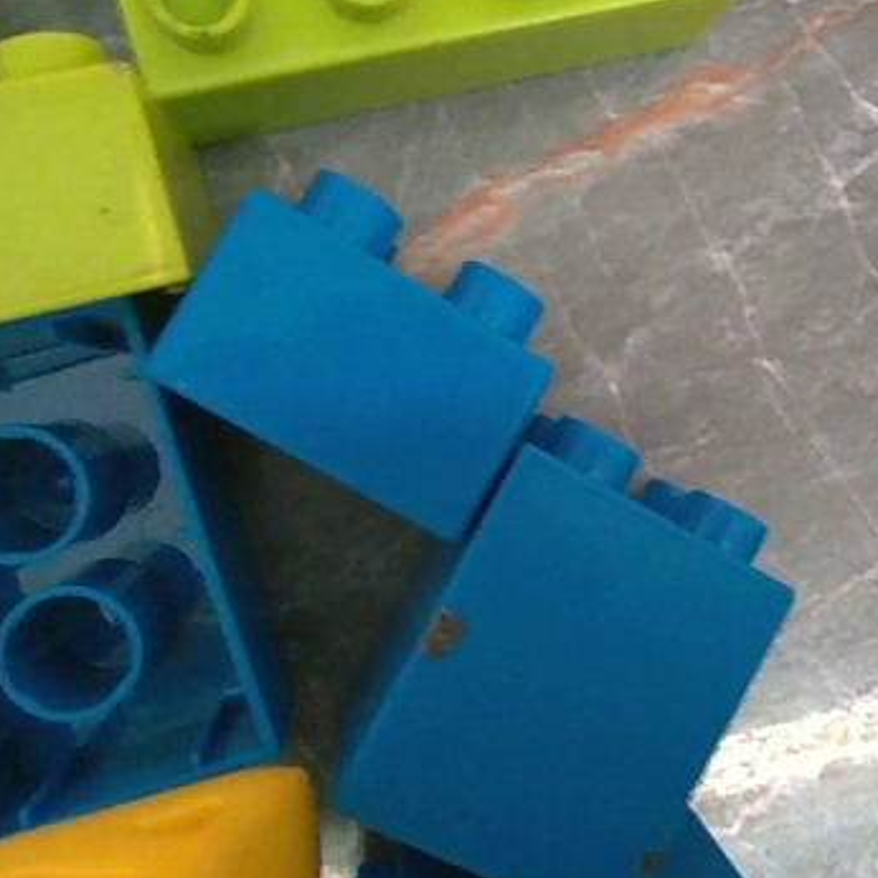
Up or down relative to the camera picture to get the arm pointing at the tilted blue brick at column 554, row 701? Move the hand up.
